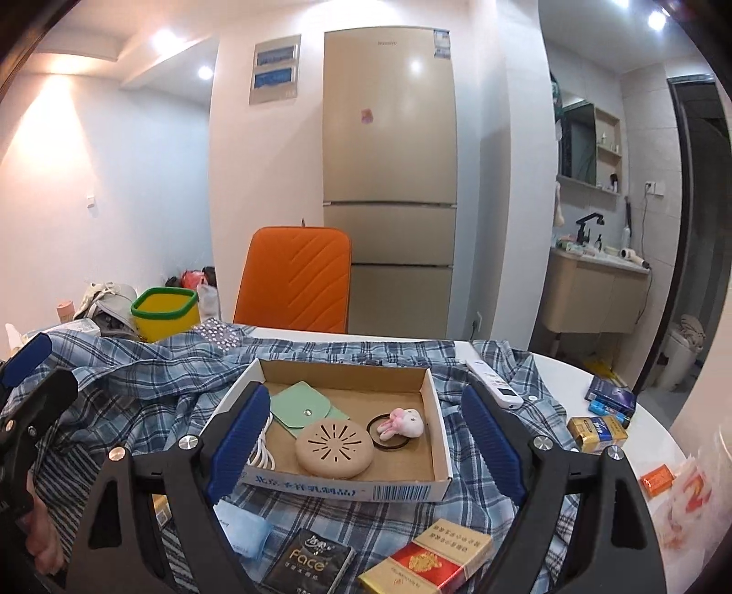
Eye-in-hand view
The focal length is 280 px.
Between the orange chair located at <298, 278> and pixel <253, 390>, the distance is 25.3 inches.
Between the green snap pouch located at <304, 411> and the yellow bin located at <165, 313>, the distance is 12.2 inches.
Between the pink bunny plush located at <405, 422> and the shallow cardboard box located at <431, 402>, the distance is 1.8 inches.
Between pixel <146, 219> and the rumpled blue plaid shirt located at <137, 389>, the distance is 111.6 inches.
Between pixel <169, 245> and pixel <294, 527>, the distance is 126.9 inches.
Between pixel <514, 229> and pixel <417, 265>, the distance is 18.7 inches.
